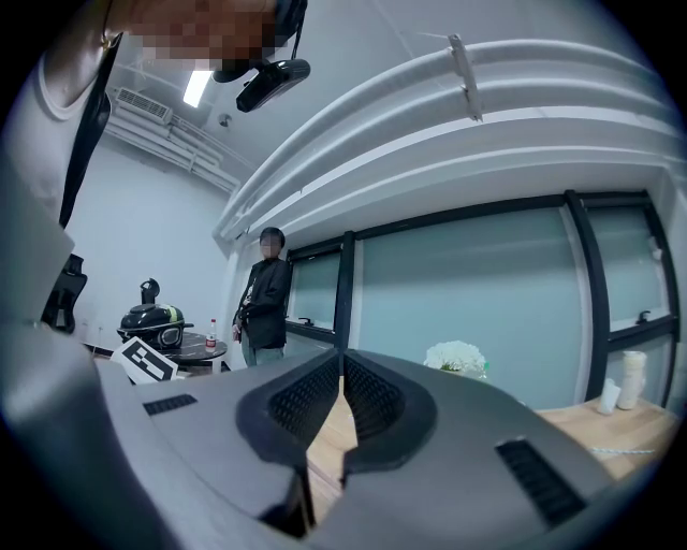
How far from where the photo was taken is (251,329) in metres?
0.961

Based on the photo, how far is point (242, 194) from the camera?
1.198 m

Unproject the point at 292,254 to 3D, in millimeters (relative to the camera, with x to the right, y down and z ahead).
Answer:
(-642, -200, 1859)

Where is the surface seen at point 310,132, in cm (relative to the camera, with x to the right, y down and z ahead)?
(-19.2, -74.0, 70.0)

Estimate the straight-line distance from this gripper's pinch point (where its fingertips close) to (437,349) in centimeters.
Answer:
35.2

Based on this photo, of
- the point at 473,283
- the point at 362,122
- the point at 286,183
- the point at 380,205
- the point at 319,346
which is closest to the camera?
the point at 362,122

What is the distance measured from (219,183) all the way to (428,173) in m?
2.614

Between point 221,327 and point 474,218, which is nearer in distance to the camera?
point 474,218

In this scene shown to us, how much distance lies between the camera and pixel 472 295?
0.788 m

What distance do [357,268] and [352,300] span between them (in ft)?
0.877

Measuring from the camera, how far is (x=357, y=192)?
108.8 cm

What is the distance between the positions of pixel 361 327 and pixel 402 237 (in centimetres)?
73.5

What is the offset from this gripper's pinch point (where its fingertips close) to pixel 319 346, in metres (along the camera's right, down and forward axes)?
(-0.229, 0.601, 1.209)

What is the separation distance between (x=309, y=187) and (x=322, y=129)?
0.570m

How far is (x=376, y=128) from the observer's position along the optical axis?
66.4 cm

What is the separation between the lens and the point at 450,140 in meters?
0.646

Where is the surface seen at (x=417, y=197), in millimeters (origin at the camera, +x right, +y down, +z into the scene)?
(419, -440, 872)

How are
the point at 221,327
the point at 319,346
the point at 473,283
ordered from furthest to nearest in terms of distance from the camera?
the point at 221,327 > the point at 319,346 > the point at 473,283

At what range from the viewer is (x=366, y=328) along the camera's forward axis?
1.144m

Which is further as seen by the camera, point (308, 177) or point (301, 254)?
point (301, 254)

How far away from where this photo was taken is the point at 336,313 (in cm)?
121.8

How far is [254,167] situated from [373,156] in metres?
2.409

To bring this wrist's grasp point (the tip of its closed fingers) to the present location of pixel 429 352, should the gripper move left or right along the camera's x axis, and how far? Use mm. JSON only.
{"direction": "right", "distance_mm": 212}

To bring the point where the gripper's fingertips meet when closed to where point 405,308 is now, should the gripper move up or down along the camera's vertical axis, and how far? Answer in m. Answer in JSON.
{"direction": "down", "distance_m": 0.197}

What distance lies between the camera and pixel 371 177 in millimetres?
1010

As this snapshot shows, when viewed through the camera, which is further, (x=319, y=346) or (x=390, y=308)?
(x=319, y=346)

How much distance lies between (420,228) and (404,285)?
16.95 inches
